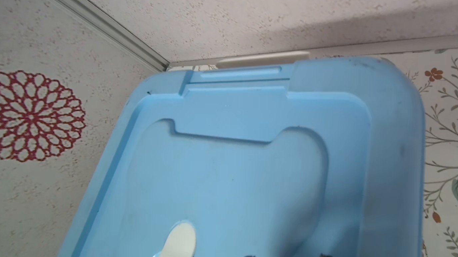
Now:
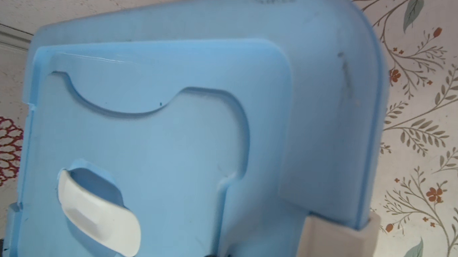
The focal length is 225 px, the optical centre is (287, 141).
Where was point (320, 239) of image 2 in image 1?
moved
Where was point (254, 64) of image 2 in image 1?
moved
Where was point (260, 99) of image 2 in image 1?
moved
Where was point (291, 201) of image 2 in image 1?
moved
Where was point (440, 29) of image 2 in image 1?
out of view
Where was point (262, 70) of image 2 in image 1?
moved
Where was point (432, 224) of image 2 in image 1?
out of view
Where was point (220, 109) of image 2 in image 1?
moved
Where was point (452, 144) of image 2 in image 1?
out of view
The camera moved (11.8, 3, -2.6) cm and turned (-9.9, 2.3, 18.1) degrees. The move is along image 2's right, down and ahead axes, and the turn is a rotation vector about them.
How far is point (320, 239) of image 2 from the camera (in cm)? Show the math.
Same point in image 1: it moved, so can't triangulate
Depth by eye ≈ 6.8 cm
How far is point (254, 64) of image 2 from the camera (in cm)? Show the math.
Same point in image 1: it moved, so can't triangulate
Depth by eye ≈ 8.4 cm
